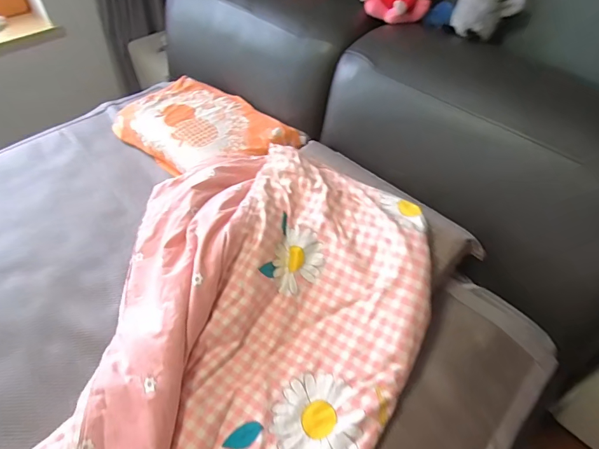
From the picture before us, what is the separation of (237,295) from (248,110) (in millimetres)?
729

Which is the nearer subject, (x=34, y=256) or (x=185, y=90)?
(x=34, y=256)

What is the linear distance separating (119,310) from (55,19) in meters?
1.657

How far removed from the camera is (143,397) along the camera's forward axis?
72.1 centimetres

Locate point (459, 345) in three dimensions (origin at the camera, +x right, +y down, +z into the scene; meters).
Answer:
(0.369, 0.278, 0.891)

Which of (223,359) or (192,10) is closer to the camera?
(223,359)

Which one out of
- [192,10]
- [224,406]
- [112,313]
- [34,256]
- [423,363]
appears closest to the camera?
[224,406]

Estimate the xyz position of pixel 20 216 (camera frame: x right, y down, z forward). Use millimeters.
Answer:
(-838, -24, 1161)

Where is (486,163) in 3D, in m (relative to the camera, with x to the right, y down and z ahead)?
(0.494, -0.162, 1.019)

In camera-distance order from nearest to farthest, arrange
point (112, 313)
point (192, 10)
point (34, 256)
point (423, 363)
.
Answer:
point (423, 363) → point (112, 313) → point (34, 256) → point (192, 10)

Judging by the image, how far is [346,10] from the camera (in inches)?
47.66

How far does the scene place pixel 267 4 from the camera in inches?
50.22

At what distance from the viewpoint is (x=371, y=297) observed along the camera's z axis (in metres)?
0.868

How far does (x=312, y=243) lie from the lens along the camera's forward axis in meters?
0.938

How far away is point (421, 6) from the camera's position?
1082 mm

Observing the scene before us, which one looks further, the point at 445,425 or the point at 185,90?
the point at 185,90

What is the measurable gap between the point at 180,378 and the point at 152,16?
1.921m

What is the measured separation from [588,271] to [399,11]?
2.721 ft

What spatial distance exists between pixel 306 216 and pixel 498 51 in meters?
0.663

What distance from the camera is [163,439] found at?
70.8cm

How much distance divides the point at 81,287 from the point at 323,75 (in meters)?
0.932

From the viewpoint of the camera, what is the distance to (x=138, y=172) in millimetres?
1278

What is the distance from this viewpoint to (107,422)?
27.81 inches
